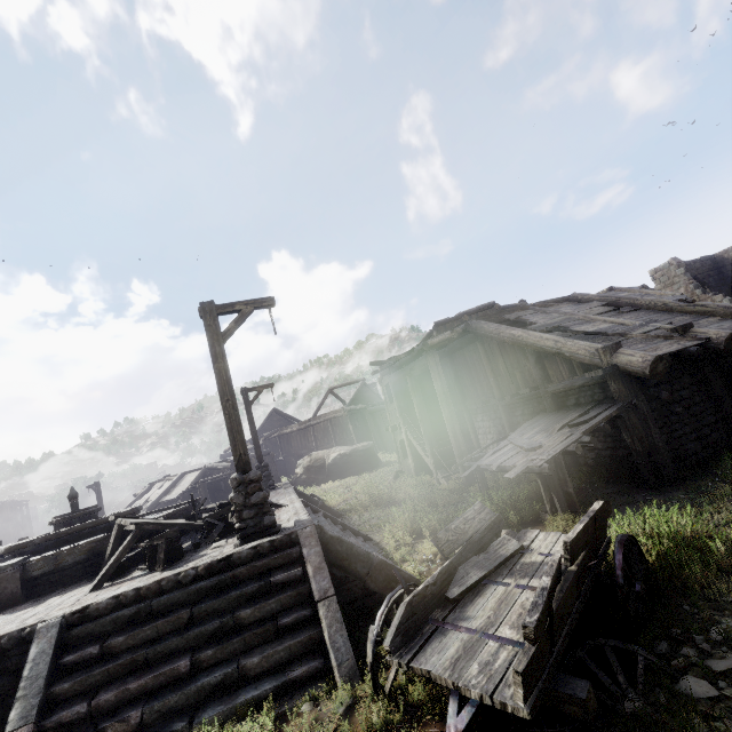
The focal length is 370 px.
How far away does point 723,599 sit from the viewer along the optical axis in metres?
4.08

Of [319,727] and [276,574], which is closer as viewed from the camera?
[319,727]

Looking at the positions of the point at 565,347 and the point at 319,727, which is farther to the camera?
the point at 565,347

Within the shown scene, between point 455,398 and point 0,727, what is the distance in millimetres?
14941

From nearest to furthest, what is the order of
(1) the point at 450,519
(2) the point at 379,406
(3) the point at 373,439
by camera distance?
(1) the point at 450,519 < (3) the point at 373,439 < (2) the point at 379,406

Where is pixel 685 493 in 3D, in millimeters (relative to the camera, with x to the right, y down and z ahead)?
(6182, 2466, 7078)

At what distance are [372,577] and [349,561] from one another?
49 centimetres

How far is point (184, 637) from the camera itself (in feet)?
16.4

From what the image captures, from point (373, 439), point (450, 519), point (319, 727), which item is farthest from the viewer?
point (373, 439)

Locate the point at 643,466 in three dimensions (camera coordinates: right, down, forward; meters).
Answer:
(6.15, 2.22, 8.11)

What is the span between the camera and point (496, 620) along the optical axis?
3879 millimetres

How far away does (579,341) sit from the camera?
9.77 m

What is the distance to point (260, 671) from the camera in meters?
4.73

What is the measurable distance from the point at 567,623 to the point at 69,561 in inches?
372

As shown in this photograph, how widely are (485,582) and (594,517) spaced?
1555mm

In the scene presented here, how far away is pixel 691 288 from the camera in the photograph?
78.4ft

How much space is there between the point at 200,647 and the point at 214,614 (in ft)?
1.28

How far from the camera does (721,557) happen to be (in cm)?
450

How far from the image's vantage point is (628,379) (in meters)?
8.53

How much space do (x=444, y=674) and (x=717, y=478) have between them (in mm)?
7026

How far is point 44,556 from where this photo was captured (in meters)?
7.70

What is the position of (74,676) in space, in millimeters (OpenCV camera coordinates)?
(-3747, 3997, 4711)

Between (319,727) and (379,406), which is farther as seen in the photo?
(379,406)
